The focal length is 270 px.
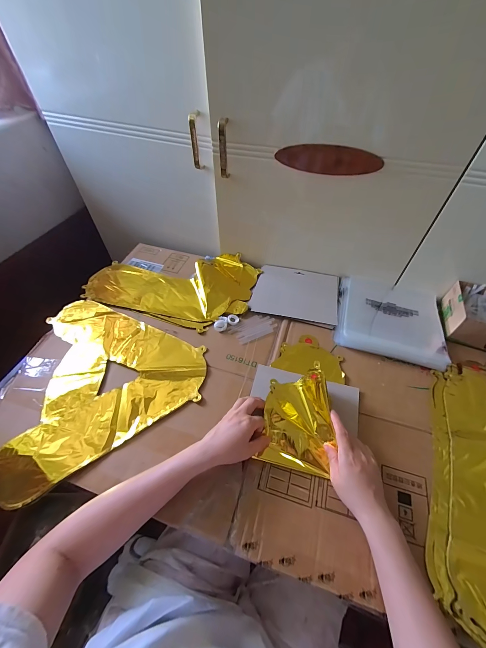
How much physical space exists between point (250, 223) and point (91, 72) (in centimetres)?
66.1

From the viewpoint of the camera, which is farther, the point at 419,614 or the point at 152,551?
the point at 152,551

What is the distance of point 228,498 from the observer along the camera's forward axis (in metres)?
0.397

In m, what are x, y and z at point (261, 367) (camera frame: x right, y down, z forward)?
(0.036, 0.087, 0.527)

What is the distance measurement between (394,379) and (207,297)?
43.2 centimetres

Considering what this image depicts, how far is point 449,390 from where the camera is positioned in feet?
1.655

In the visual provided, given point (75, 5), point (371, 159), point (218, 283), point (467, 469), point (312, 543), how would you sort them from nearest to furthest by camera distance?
point (312, 543) → point (467, 469) → point (371, 159) → point (218, 283) → point (75, 5)

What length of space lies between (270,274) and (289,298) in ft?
0.294

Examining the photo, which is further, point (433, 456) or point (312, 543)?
point (433, 456)

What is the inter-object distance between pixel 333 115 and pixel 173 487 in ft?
4.017

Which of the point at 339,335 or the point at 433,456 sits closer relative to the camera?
the point at 433,456

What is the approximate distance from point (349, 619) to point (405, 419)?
2.556 ft

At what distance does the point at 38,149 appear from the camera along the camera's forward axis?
90.8 cm

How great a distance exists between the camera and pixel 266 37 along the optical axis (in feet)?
2.611

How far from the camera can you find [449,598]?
33.3cm

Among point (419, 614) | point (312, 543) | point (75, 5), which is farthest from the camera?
point (75, 5)

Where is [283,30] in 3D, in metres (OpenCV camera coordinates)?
(0.122, -0.874, 0.791)

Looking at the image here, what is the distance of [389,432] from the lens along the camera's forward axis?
1.502 feet

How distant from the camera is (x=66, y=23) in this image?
73.7cm

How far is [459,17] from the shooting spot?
2.243ft

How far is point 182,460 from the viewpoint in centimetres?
36.8

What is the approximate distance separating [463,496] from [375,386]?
19.3 centimetres

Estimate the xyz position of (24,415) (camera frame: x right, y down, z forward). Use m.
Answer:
(-0.426, 0.178, 0.516)
